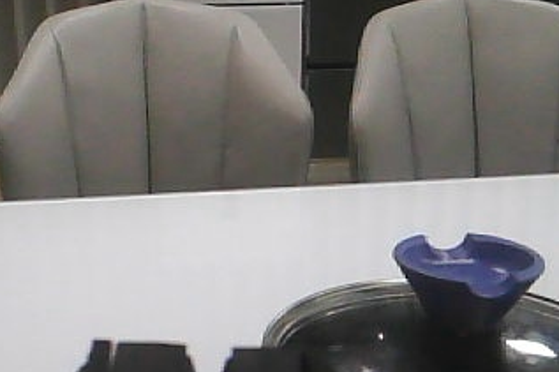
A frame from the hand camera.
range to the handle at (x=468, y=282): 343mm
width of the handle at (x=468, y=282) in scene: 47mm
